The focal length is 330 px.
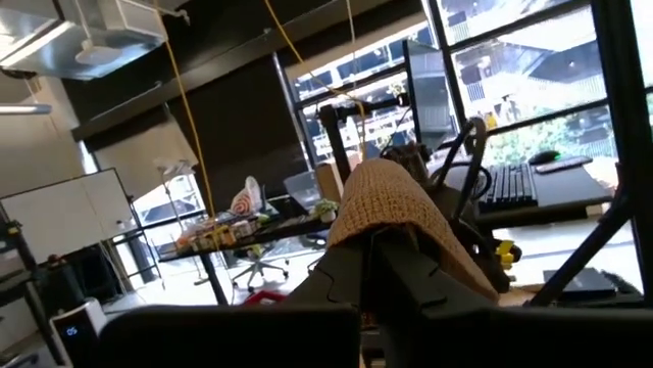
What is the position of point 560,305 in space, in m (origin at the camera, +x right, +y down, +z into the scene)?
(0.468, 0.238, 0.660)

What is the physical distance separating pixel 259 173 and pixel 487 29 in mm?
2541

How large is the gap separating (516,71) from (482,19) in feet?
1.72

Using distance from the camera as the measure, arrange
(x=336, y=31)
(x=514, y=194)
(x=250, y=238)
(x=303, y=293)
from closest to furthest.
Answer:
(x=303, y=293) < (x=514, y=194) < (x=250, y=238) < (x=336, y=31)

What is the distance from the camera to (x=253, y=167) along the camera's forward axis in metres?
3.58

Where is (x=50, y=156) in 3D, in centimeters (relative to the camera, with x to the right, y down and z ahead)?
(-313.7, -34.2, 366.2)

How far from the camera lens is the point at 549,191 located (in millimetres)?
970

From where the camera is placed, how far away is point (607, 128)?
266.4cm

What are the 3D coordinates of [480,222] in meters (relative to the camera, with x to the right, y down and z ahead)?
(0.445, 0.103, 0.972)

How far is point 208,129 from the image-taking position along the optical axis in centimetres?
364.0

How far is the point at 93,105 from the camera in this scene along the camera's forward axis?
392.2 cm

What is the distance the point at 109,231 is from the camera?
3779mm

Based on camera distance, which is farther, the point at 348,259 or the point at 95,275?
the point at 95,275

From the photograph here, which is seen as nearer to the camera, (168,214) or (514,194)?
(514,194)

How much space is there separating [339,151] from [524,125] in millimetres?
2356

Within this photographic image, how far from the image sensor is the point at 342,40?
317.8cm

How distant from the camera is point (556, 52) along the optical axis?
2679 millimetres

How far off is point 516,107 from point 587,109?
20.59 inches

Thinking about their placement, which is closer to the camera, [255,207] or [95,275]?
[255,207]

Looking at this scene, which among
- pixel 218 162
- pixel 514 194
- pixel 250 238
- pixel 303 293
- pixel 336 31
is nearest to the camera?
pixel 303 293

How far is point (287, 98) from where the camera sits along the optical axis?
3.38 m

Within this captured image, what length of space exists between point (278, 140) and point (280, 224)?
1344 millimetres

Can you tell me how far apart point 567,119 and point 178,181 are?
12.861ft
